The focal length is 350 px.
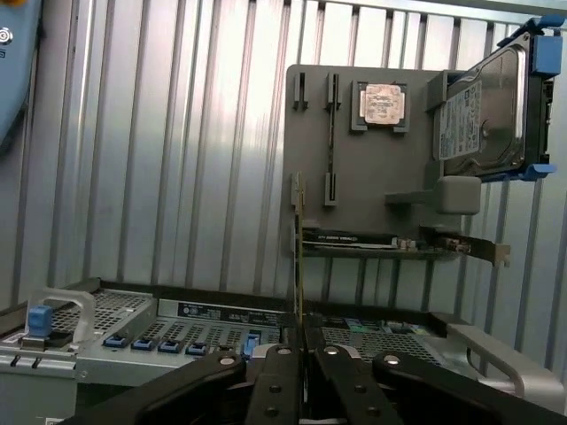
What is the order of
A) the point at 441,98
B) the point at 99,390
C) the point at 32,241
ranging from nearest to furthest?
the point at 99,390
the point at 441,98
the point at 32,241

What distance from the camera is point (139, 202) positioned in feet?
1.30

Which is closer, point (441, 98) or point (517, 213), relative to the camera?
point (441, 98)

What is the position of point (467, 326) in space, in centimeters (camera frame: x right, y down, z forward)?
(18.7, 11.1, 35.0)

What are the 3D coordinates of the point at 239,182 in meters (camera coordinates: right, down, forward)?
(-0.049, -0.039, 0.399)

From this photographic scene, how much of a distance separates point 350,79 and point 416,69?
0.257 ft

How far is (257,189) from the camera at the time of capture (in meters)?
0.40

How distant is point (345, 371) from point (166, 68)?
0.40m

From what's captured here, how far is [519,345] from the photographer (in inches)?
16.34

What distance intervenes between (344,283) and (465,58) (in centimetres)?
29.7

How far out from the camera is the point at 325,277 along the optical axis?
404 millimetres

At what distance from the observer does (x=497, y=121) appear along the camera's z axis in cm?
27.6

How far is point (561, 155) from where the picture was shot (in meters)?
0.41

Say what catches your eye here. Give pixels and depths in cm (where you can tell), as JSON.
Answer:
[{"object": "holder", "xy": [372, 176], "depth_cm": 39.2}, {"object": "ram", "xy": [299, 257]}]

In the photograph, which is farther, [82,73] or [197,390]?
[82,73]

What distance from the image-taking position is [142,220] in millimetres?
398

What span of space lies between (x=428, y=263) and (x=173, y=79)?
364 millimetres

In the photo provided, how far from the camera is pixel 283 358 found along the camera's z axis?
0.10 m
